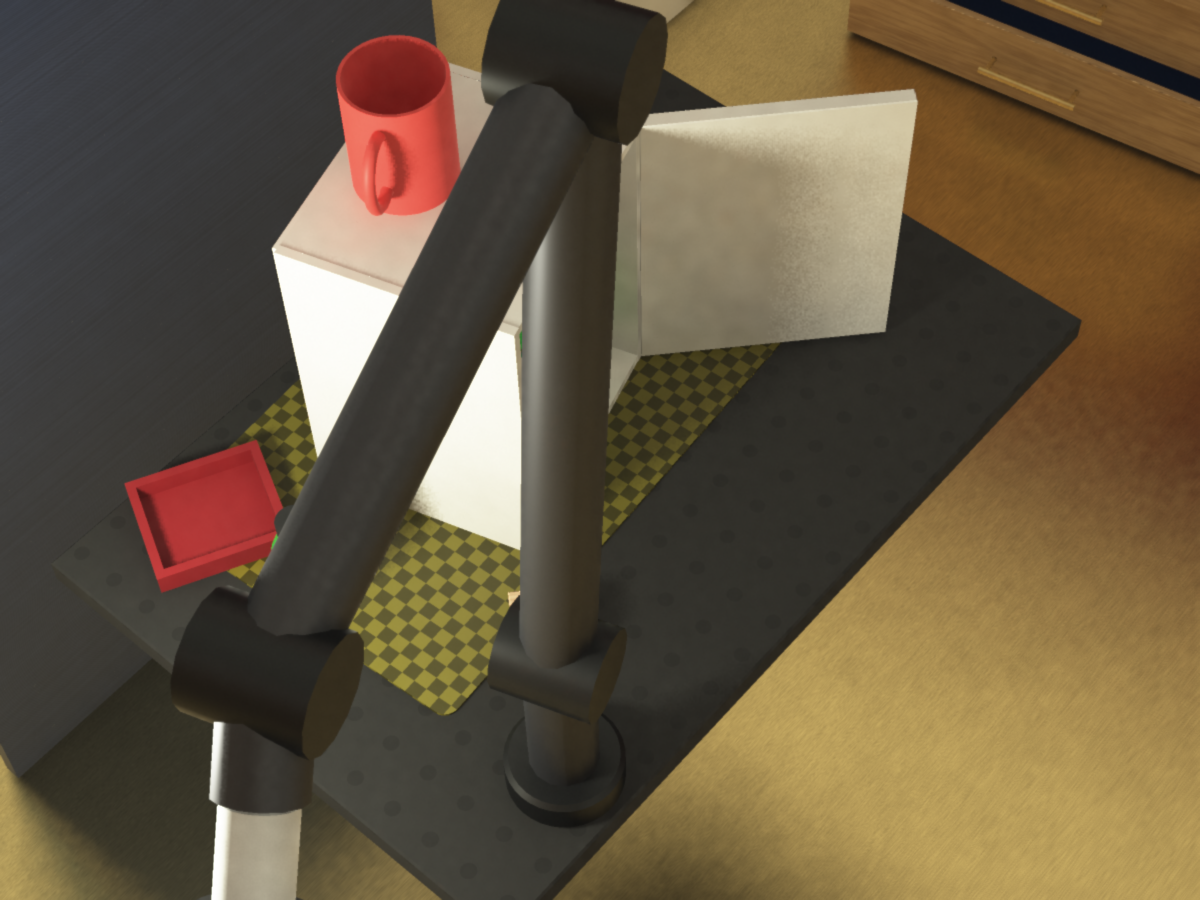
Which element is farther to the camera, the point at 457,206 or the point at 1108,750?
the point at 1108,750

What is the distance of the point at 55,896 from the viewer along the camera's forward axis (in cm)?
252.5

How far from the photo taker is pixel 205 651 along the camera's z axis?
3.792 feet

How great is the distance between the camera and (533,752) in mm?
1660

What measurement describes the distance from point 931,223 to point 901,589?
60.5 centimetres

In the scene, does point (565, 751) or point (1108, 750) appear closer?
point (565, 751)

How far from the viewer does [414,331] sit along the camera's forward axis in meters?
1.156

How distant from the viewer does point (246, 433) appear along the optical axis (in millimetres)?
1918

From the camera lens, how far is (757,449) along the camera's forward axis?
190.1cm

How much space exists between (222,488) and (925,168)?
154.7cm

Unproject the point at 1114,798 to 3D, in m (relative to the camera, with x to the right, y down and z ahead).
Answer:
(0.601, 0.407, 2.571)

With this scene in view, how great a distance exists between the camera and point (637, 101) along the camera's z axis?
1.173 meters

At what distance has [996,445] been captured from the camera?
9.390 feet

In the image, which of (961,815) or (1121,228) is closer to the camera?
(961,815)

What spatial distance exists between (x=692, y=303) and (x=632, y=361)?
8.3cm

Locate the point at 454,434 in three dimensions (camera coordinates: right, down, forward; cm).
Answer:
(-11.5, -1.2, 174.2)

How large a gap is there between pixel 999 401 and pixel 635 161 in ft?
1.357
